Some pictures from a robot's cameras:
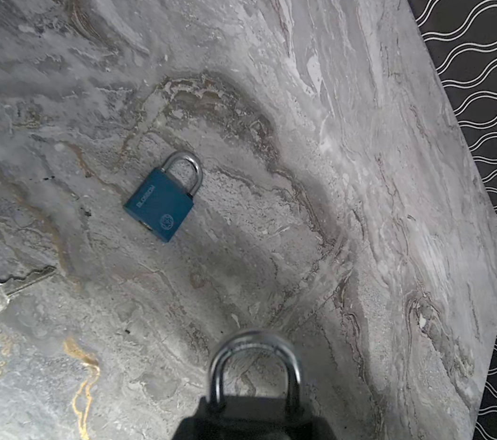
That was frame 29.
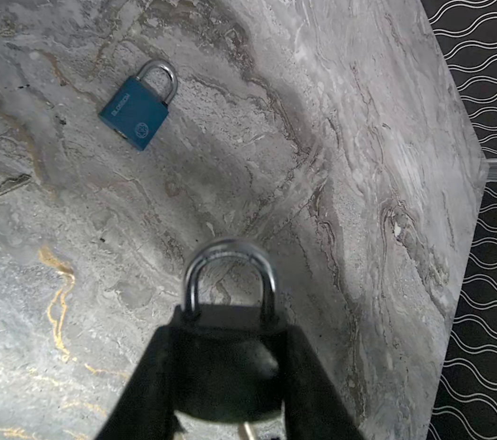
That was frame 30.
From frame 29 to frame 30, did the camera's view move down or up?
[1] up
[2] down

[2]

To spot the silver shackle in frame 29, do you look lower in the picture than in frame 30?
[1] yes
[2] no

[1]

